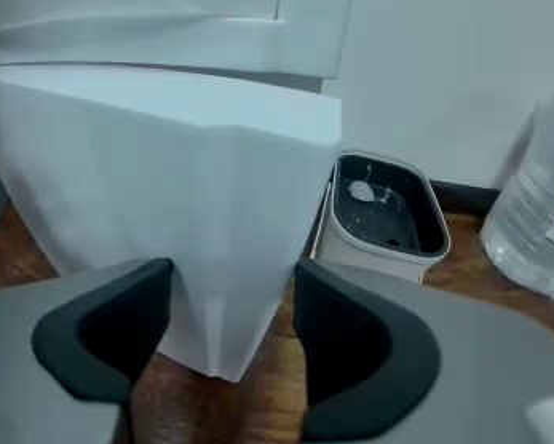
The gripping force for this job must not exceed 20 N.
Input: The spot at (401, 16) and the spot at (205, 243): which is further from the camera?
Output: the spot at (401, 16)
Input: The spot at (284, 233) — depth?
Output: ~7.6 centimeters
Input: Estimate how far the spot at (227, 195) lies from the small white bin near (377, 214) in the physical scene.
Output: ~39.6 centimeters
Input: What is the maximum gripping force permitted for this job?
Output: 20 N
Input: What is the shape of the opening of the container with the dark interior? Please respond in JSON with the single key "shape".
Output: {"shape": "rounded rectangle"}
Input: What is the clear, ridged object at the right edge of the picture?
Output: A clear plastic bottle or jug
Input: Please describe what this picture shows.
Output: Two dark-tipped gripper fingers are positioned at a large white tapered object above a brown wooden floor, with a small dark-lined white container and a clear plastic vessel nearby.
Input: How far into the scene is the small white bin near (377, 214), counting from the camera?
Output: ~41.7 centimeters
